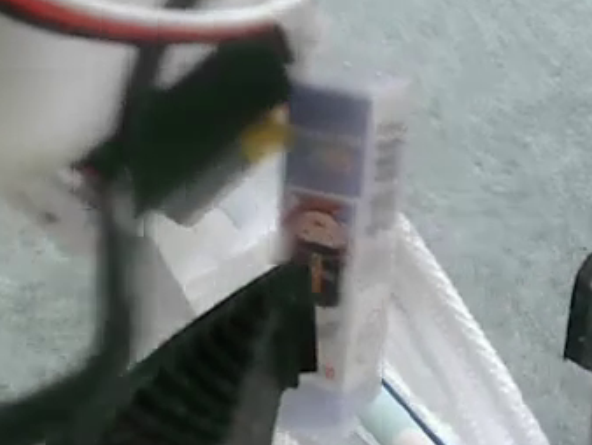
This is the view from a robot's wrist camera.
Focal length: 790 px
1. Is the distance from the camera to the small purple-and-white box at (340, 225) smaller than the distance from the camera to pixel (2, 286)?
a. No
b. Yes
b. Yes
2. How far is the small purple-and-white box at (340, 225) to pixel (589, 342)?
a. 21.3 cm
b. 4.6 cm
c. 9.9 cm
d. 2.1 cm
b. 4.6 cm
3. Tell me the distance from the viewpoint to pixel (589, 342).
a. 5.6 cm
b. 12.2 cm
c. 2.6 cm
b. 12.2 cm
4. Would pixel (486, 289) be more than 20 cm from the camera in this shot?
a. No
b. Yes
b. Yes
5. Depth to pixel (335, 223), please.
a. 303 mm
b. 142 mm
b. 142 mm
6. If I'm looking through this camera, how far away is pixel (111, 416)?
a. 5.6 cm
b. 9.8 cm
b. 9.8 cm
